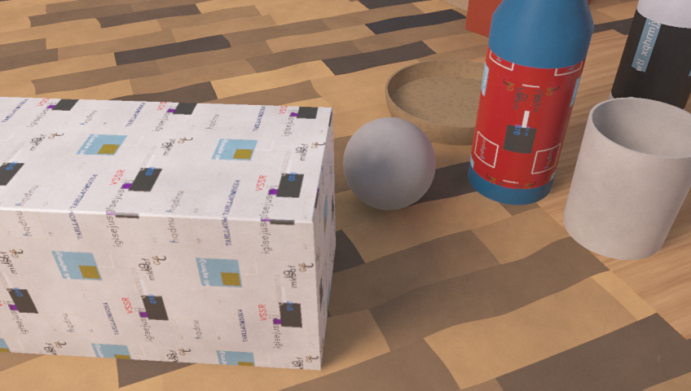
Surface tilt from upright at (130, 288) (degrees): 0
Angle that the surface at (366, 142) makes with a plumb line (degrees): 53
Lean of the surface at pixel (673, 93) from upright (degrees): 0
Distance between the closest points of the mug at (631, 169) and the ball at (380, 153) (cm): 9.4
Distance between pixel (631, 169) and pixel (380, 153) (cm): 15.4
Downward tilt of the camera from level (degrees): 38
